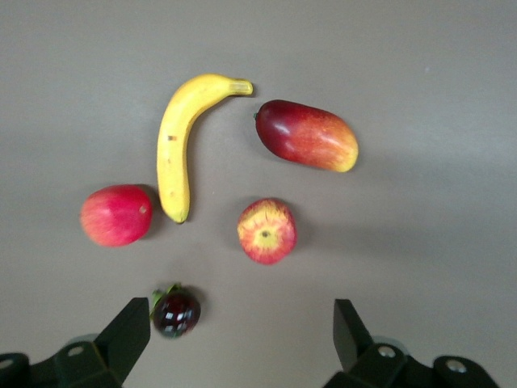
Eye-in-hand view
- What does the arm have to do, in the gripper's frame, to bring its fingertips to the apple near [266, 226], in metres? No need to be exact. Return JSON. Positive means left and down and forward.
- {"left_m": -0.02, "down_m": -0.01, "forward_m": 0.18}
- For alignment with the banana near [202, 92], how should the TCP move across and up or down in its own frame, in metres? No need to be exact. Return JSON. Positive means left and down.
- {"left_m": 0.06, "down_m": -0.16}
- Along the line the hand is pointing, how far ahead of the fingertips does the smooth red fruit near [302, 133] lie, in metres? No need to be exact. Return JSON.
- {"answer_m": 0.18}
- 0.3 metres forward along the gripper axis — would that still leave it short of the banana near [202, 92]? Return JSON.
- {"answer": false}
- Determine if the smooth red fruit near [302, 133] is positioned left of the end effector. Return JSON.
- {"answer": false}
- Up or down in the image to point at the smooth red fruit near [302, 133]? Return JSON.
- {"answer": "up"}
